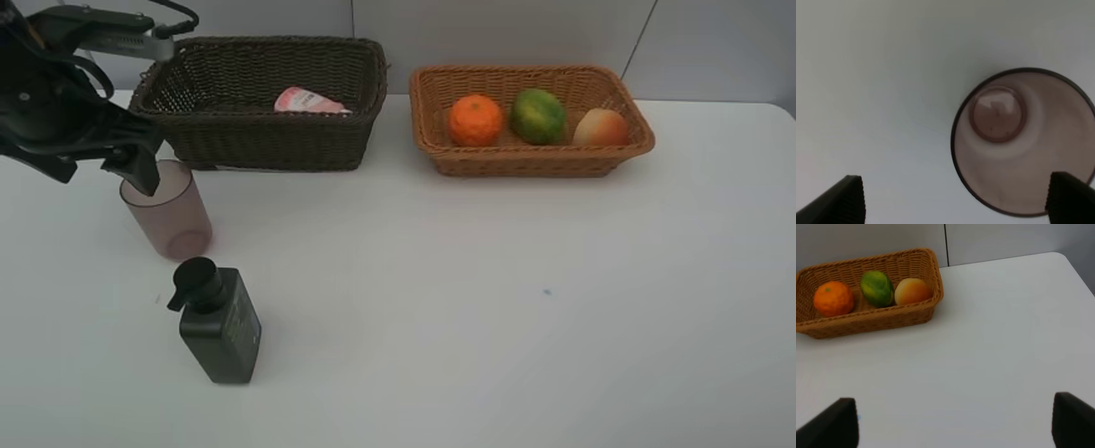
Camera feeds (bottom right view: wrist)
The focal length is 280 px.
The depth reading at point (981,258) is 68 centimeters.
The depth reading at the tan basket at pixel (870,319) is 50 centimeters.
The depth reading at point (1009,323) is 54 centimeters.
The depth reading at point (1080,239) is 67 centimeters.
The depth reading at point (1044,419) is 40 centimeters.
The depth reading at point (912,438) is 40 centimeters.
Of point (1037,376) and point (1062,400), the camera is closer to point (1062,400).
